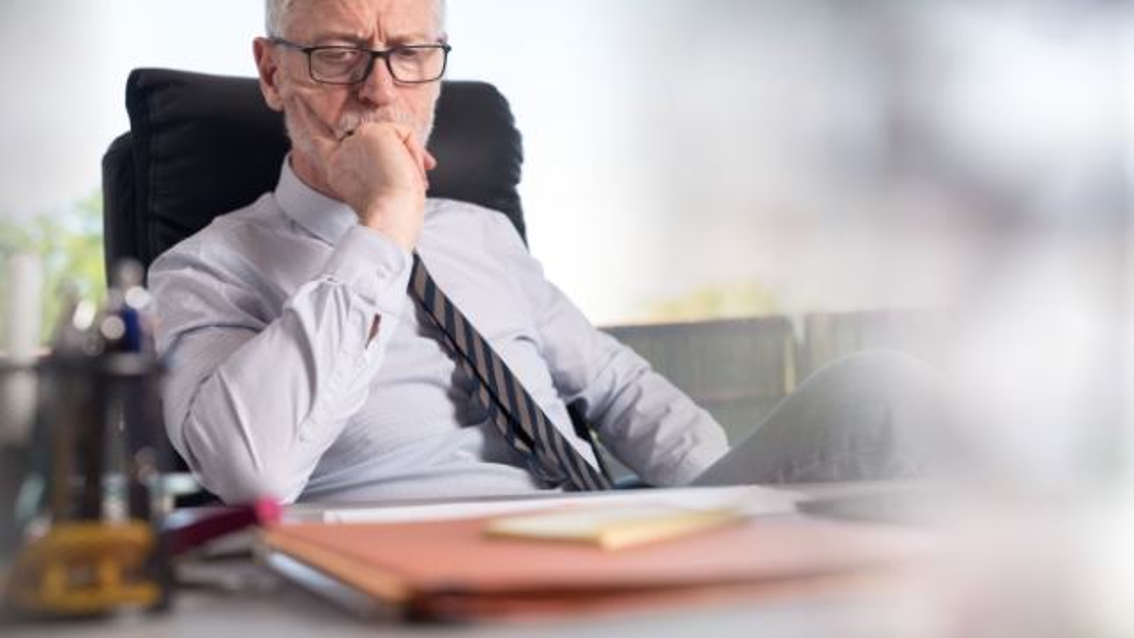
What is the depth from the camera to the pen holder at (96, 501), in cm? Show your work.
Opposite edges: (88, 356), (86, 616)
Actual span parallel to the image plane ≈ 8.3 cm
Span in the image = √((88 - 86)² + (616 - 356)²) = 260 px
Focal length ≈ 1310 px
Depth = focal length · actual span / span in the image = 1310 · 8.3 / 260 = 41.8 cm
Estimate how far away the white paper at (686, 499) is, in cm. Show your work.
Opposite edges: (323, 511), (798, 502)
Actual span parallel to the image plane ≈ 24.0 cm
Span in the image = √((798 - 323)² + (511 - 502)²) = 475 px
Depth = focal length · actual span / span in the image = 1310 · 24.0 / 475 = 66.2 cm
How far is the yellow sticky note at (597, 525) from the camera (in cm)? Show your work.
Opposite edges: (488, 522), (736, 522)
Actual span parallel to the image plane ≈ 9.5 cm
Span in the image = 736 - 488 = 248 px
Depth = focal length · actual span / span in the image = 1310 · 9.5 / 248 = 50.2 cm
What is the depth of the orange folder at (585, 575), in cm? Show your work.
Opposite edges: (274, 550), (909, 542)
Actual span parallel to the image plane ≈ 21.4 cm
Span in the image = √((909 - 274)² + (550 - 542)²) = 635 px
Depth = focal length · actual span / span in the image = 1310 · 21.4 / 635 = 44.1 cm
